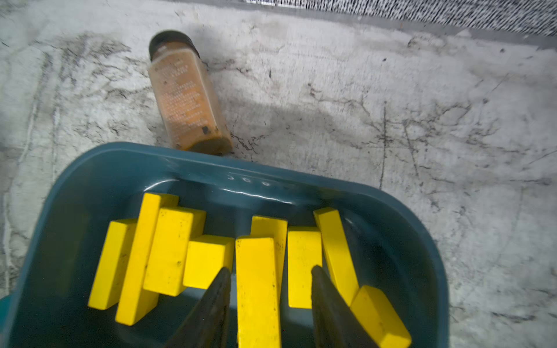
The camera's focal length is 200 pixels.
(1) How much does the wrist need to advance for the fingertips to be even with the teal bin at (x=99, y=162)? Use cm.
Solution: That'd be 5.8 cm.
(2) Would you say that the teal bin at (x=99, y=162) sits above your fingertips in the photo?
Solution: Yes.
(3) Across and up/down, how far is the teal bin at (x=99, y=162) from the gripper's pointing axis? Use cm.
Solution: Shift 11.9 cm to the left and 3.1 cm up.
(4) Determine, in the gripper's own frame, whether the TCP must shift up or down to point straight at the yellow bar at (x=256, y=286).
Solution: Go down.
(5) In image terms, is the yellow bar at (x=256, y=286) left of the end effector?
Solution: Yes.
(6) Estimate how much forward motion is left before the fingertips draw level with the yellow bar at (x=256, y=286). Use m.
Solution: 0.022 m.
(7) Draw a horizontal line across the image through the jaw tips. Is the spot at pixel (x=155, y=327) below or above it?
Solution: The spot at pixel (x=155, y=327) appears below the jaw tips in the image.
